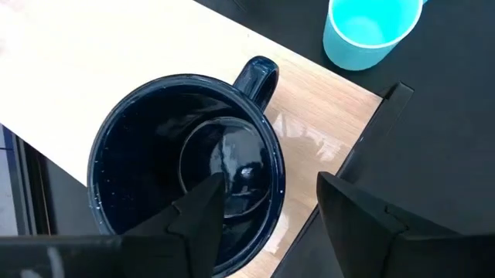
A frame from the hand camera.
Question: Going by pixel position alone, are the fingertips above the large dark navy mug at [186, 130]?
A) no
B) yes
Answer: A

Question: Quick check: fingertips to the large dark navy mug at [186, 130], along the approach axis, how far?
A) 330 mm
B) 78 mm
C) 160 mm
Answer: B

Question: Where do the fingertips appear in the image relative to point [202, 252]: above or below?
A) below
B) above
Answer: B

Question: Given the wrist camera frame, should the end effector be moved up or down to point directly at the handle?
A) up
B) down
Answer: A

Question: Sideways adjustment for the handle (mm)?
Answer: 6 mm to the left

